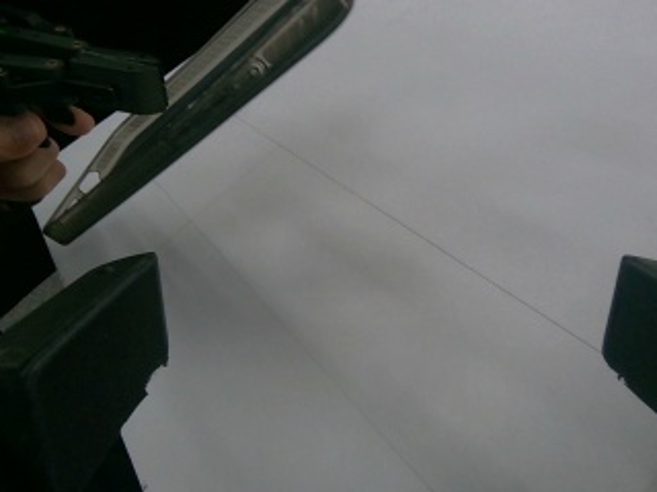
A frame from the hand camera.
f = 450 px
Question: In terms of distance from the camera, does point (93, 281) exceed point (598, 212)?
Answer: no

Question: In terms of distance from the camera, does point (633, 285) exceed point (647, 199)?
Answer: no

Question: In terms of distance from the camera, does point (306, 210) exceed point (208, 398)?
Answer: yes

